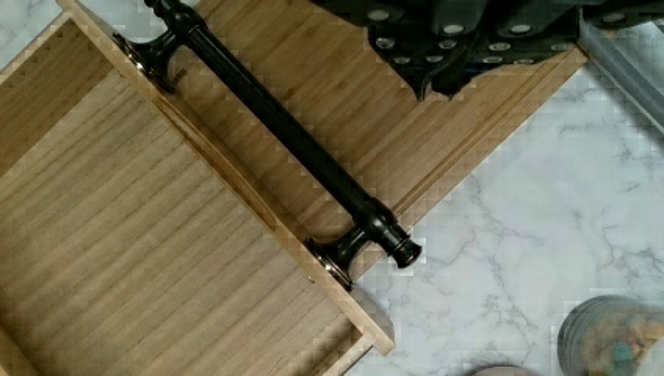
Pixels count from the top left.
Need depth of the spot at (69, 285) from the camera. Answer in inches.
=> 17.4
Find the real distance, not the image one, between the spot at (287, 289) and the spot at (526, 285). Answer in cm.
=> 21.4
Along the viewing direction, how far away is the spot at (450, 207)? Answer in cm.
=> 44.0
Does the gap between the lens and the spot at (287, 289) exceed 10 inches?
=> Yes.
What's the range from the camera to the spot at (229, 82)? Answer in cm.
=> 40.1
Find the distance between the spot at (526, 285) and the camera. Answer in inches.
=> 17.1
